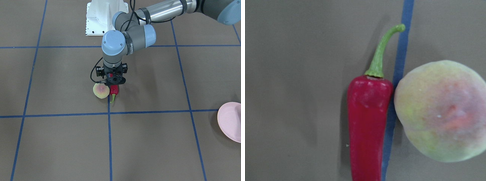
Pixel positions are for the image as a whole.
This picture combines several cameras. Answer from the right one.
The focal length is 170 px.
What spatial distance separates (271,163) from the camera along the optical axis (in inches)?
7.57

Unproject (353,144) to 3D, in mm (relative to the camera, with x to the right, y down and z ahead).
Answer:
(-11, 48, 156)

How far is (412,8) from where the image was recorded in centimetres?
16.8

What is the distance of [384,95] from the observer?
0.486 ft

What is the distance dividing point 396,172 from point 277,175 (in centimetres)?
13.3

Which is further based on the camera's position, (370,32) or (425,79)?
(370,32)

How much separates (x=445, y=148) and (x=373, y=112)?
0.060m

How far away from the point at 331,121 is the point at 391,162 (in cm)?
8.0

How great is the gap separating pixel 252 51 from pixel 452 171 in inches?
9.75

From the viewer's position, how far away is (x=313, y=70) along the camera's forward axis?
17.7 centimetres

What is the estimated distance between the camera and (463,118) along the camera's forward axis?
11.5 cm

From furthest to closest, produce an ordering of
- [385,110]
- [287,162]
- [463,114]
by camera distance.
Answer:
[287,162]
[385,110]
[463,114]

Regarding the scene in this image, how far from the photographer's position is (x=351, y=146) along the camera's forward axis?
0.158 metres

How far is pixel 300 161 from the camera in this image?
19.2 centimetres

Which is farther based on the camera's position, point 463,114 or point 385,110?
point 385,110

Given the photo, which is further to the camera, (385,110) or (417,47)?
(417,47)

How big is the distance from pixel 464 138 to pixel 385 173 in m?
0.107

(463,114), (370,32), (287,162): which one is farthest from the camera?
(287,162)

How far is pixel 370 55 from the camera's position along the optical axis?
0.573 feet

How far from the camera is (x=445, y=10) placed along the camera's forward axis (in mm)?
169

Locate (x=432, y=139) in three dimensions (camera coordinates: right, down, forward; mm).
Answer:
(47, 34, 124)

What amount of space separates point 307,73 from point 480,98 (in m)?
0.150

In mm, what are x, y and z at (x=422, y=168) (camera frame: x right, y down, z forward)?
(63, 86, 194)
